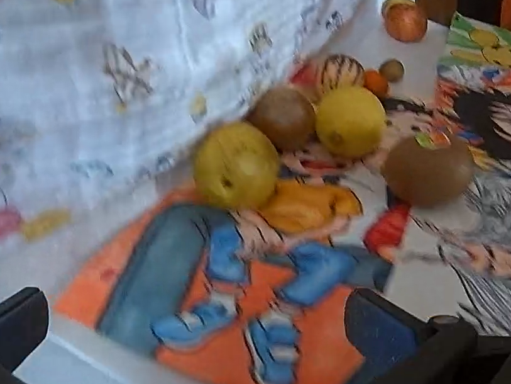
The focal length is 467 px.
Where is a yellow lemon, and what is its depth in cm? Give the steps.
Pixel: (350, 121)
Opposite edges: (344, 87), (357, 160)
Size in pixels = √((357 − 344)² + (160 − 87)²) = 74 px
Actual size ≈ 5.5 cm
Distance from the camera = focal length × actual size / size in pixels = 467 × 5.5 / 74 = 34.7 cm
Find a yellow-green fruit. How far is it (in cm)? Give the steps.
Pixel: (235, 166)
Opposite edges: (236, 121), (236, 210)
Size in pixels = 210 − 121 = 89 px
Actual size ≈ 5.3 cm
Distance from the camera = focal length × actual size / size in pixels = 467 × 5.3 / 89 = 27.8 cm
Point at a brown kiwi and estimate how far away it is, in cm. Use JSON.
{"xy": [430, 170], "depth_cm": 25.9}
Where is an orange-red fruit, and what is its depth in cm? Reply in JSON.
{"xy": [404, 19], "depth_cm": 59.9}
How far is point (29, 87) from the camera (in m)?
0.167
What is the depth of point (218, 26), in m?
0.255
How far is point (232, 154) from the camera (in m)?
0.263
